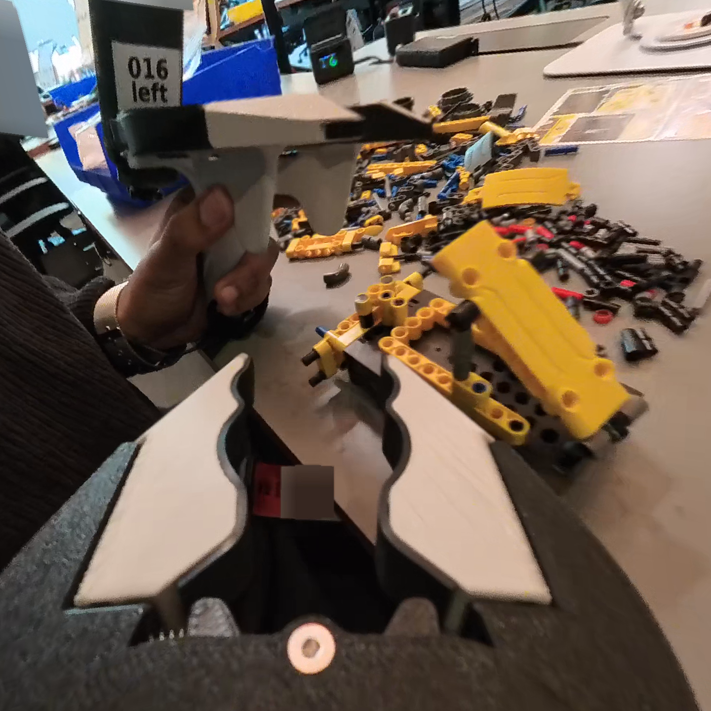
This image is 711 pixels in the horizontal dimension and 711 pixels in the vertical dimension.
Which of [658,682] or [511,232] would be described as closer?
[658,682]

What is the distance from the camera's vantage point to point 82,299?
0.278 m

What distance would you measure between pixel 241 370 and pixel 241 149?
106mm

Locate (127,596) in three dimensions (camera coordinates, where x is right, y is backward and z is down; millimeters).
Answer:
(-36, -55, 38)

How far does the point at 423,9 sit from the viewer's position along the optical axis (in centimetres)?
245.7

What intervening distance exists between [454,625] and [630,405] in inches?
3.96

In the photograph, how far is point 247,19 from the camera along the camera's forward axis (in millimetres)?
3890

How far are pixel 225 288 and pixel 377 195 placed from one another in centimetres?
20.4

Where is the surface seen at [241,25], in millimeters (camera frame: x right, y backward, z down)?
(-1032, -3766, -2860)

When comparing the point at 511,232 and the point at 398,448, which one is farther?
the point at 511,232

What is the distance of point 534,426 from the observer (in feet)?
0.490

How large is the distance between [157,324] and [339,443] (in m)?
0.148

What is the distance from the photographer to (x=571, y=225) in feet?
0.882

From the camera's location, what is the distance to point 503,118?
0.415 m

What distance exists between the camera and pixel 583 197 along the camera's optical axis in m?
0.301

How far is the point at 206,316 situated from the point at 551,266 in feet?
0.722

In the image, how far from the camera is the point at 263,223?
0.184m

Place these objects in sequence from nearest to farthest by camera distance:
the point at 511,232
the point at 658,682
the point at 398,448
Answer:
the point at 658,682
the point at 398,448
the point at 511,232

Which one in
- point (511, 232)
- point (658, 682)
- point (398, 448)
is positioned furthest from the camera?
point (511, 232)

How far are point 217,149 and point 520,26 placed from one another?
72.6 centimetres

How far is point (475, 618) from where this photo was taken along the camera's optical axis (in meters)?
0.060

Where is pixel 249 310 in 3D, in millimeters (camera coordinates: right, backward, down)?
(-71, -260, -27)
